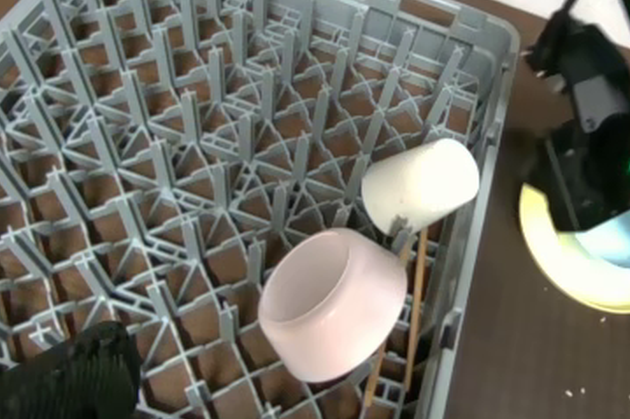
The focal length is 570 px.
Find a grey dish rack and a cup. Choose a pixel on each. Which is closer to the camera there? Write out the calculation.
Grey dish rack: pixel (150, 135), depth ≈ 54.7 cm
Cup: pixel (332, 297), depth ≈ 39.5 cm
Comparison: 39.5 < 54.7
Closer to the camera: cup
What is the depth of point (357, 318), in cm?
39.7
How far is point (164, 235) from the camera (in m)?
0.505
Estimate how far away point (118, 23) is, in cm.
61.5
